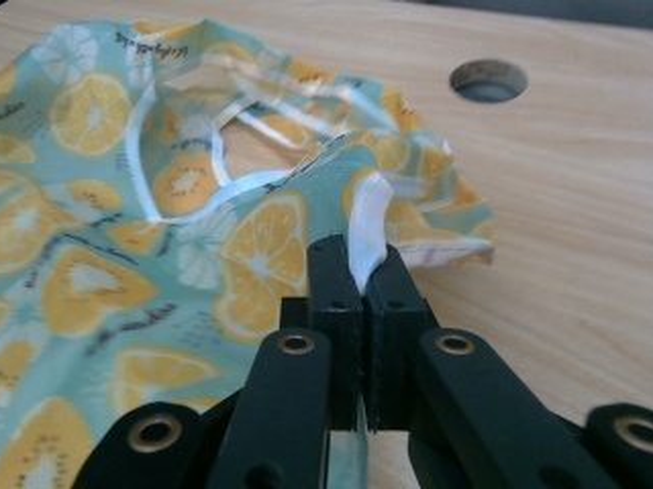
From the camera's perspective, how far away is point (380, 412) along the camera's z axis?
8.0 cm

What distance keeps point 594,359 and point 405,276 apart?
0.461 ft

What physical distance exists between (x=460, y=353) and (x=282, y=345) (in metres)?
0.027

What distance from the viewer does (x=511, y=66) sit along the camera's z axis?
1.010 feet

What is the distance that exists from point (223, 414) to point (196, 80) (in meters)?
0.253

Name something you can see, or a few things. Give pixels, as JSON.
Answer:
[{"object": "garment", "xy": [82, 265]}]

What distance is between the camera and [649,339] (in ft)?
0.616

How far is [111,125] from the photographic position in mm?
254

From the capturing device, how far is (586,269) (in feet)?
0.690

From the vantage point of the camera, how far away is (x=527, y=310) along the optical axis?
202 mm

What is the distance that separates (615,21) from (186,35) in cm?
31.2

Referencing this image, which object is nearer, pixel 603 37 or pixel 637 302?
pixel 637 302

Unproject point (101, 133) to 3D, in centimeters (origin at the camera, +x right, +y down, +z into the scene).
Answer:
(-13.2, -6.5, 25.3)

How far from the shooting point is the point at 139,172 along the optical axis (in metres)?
0.252

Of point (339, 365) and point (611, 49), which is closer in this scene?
point (339, 365)

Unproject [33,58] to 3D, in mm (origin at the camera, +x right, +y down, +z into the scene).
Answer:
(-168, -107, 246)

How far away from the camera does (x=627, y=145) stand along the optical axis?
252mm

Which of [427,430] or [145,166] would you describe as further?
[145,166]
